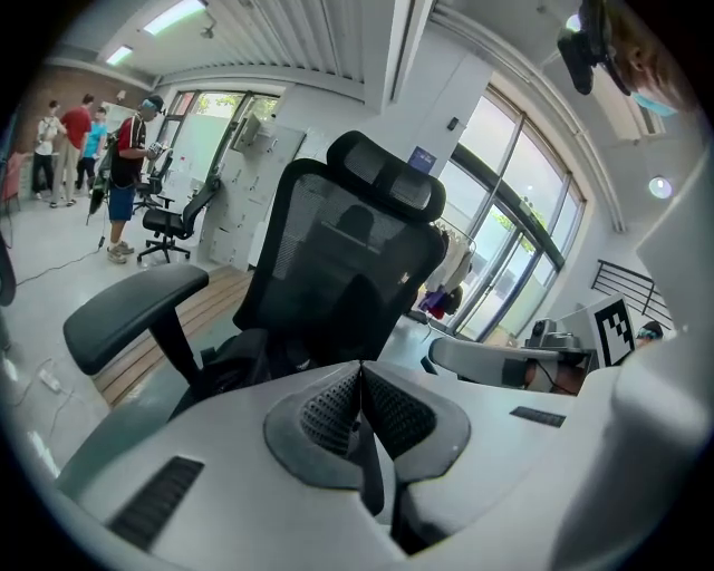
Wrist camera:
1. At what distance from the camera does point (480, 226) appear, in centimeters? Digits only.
229.0
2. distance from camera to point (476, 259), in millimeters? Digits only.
2477
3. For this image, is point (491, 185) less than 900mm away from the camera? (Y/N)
N.
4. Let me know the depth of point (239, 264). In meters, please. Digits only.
1.812
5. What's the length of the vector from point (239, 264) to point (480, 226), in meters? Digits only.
3.501
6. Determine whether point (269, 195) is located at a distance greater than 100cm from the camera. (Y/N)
Y.
